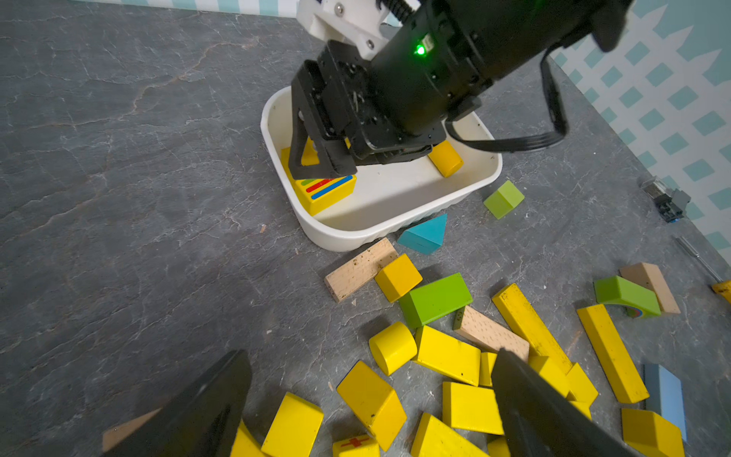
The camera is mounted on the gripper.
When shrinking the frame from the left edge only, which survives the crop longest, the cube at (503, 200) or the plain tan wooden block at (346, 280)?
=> the cube
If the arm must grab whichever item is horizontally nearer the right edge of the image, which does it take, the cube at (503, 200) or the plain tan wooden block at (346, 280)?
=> the cube
